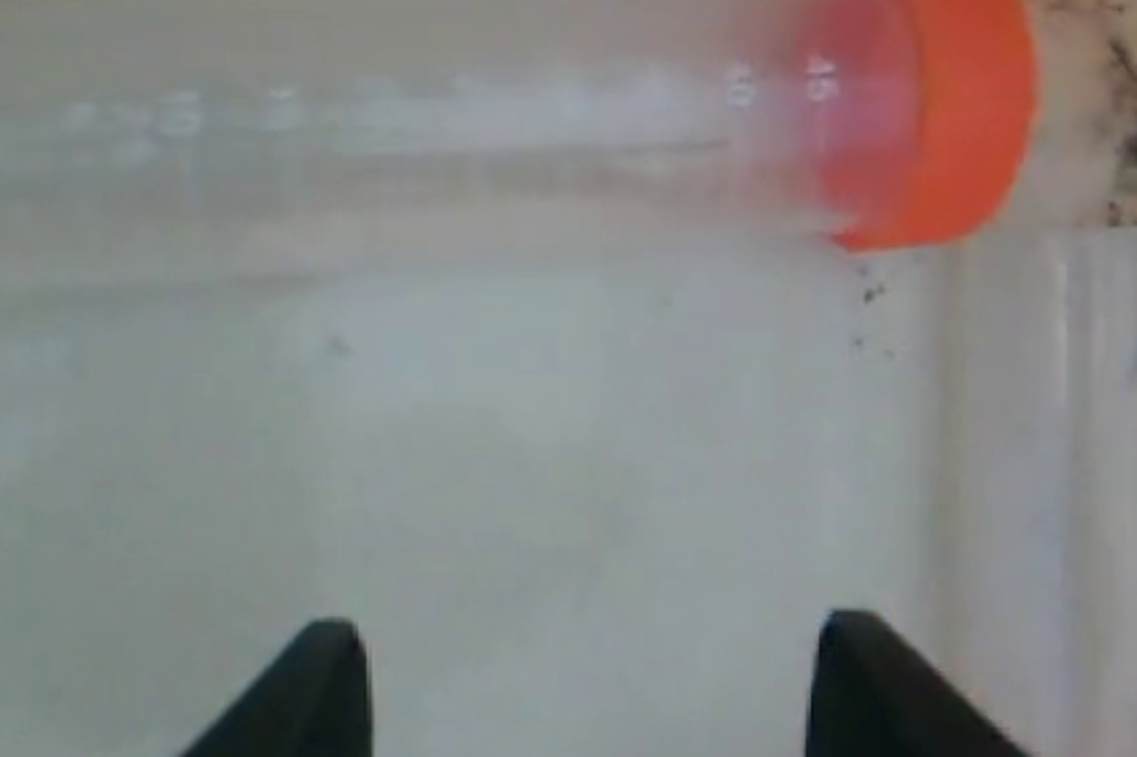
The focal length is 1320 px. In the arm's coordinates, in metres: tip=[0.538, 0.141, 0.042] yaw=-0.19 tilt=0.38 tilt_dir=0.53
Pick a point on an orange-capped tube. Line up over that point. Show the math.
Orange-capped tube: pixel (550, 125)
Going straight down, the gripper lands at: (499, 603)
Gap right in the picture ≈ 0.004 m
Gap up in the picture ≈ 0.055 m
Picture right, in the arm's axes = (cos(yaw), sin(yaw)) = (cos(-0.19), sin(-0.19)) = (0.982, -0.189)
Picture up, in the arm's axes = (-sin(yaw), cos(yaw)) = (0.189, 0.982)
Move = gap right × picture right + gap up × picture up = 0.004 × (0.982, -0.189) + 0.055 × (0.189, 0.982) = (0.014, 0.053) m
New position = tip + move = (0.538, 0.141) + (0.014, 0.053) = (0.552, 0.194) m
Length of the move = √(0.014² + 0.053²) = 0.055 m
Lined up before the move (within 0.02 m)? 0.055 ≥ 0.02, so no
